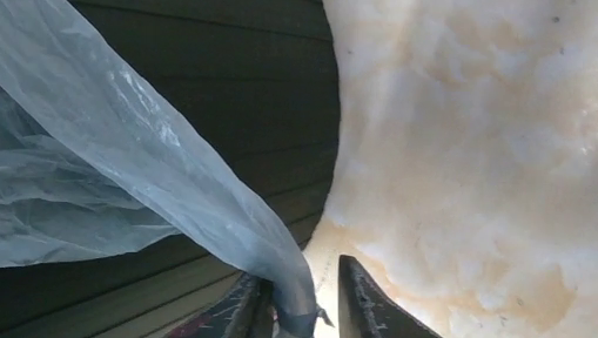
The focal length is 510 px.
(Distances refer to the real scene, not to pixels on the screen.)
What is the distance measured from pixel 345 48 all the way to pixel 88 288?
11.1cm

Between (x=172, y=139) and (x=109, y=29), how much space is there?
0.035 metres

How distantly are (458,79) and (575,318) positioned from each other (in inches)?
2.97

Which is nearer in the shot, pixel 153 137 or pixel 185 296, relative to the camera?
pixel 153 137

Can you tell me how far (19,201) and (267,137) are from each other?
0.068 m

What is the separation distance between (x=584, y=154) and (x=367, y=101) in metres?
0.070

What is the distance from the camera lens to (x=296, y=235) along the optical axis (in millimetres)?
184

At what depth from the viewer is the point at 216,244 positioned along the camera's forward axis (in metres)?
0.112

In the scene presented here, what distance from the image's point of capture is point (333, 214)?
0.189m

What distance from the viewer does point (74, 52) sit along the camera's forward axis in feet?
0.315

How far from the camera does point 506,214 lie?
14.4 centimetres

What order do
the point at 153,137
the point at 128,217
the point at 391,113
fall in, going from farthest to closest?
the point at 391,113 → the point at 128,217 → the point at 153,137

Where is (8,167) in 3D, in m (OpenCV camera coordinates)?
(-0.062, 0.000, 0.110)

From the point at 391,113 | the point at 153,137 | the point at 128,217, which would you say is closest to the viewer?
the point at 153,137

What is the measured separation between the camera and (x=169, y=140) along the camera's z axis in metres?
0.102

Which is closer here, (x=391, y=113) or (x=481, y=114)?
(x=481, y=114)

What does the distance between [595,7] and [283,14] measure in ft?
0.286

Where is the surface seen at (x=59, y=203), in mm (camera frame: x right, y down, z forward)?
(-53, 8, 114)

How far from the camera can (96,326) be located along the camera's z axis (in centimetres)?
12.8

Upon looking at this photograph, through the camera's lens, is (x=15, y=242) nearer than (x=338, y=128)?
Yes

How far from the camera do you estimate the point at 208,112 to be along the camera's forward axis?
0.136 metres

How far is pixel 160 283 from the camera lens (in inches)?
5.53

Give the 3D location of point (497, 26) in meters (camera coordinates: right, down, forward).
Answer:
(0.055, -0.040, 0.141)
